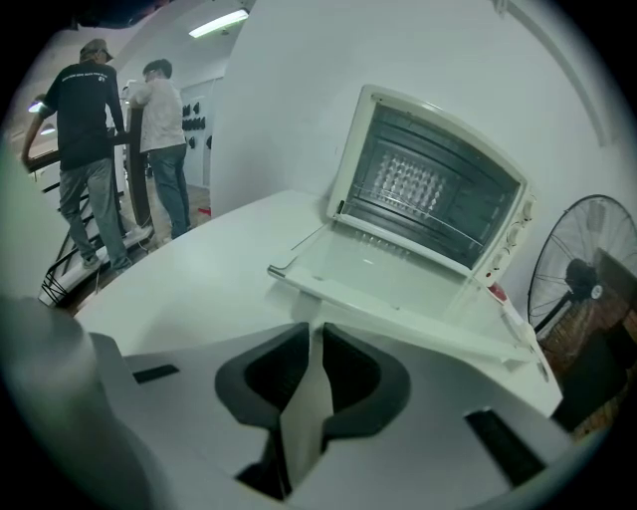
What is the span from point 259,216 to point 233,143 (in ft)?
1.515

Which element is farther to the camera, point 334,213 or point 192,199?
point 192,199

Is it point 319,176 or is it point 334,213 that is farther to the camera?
point 319,176

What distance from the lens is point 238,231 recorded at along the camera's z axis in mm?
225

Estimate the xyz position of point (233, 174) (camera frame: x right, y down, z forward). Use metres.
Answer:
(-0.359, -0.325, 0.539)

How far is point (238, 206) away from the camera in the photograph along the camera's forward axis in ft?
1.987

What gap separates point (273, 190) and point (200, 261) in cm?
46.6

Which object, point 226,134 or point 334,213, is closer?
point 334,213

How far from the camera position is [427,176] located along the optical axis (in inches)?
15.18

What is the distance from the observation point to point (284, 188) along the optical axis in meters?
0.534

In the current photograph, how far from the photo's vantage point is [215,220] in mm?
229

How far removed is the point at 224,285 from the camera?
14.0 cm

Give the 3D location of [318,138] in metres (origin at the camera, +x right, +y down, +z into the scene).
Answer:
(-0.001, -0.375, 0.428)

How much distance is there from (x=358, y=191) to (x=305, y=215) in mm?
227

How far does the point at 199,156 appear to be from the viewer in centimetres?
238.9

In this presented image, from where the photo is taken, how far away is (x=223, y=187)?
1.886 ft

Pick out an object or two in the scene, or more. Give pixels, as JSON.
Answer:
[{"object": "open door", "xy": [389, 279]}]

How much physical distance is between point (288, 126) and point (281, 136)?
1.78 inches
